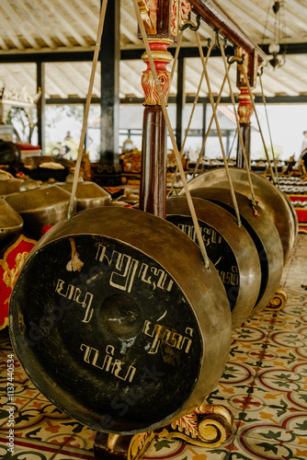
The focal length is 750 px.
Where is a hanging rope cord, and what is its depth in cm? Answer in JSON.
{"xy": [219, 132], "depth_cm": 293.6}
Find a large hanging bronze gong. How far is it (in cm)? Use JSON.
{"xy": [120, 319], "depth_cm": 252.1}
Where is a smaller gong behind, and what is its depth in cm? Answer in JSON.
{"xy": [223, 251], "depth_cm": 315.9}
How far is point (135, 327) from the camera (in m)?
2.511
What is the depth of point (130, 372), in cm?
251.7
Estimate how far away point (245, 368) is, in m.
3.493
